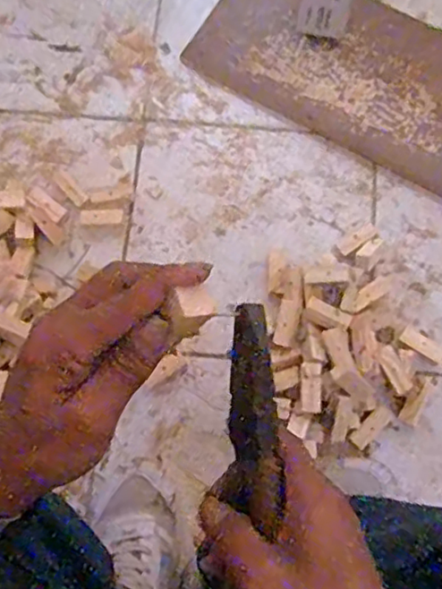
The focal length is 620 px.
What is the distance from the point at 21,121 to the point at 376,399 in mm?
564

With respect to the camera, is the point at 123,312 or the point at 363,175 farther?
the point at 363,175

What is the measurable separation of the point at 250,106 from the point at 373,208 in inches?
8.11

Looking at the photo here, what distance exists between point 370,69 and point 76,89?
385 millimetres

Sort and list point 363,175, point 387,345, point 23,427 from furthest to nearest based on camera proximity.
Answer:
1. point 363,175
2. point 387,345
3. point 23,427

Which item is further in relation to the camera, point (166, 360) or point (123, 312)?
point (166, 360)

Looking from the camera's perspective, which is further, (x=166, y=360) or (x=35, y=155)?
(x=35, y=155)

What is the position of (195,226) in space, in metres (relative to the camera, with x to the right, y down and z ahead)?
(-0.031, -0.084, 0.769)

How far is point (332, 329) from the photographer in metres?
0.690

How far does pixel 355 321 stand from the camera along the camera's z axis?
70.5 centimetres

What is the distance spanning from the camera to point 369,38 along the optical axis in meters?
0.794

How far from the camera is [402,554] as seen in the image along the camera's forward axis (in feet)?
1.115

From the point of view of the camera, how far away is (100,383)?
0.294 meters

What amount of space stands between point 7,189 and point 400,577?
629 mm

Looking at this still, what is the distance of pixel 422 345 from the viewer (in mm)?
714

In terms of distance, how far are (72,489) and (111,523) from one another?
9.3cm

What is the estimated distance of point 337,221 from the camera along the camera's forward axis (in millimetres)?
763

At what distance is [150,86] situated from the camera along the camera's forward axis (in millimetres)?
813

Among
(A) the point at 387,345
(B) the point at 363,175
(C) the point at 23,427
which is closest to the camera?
(C) the point at 23,427

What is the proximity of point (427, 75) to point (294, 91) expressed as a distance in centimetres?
17.3

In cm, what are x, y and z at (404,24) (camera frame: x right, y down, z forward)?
(24.3, -35.7, 80.1)

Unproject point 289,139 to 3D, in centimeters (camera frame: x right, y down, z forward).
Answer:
(8.8, -19.9, 78.7)

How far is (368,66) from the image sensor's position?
785mm
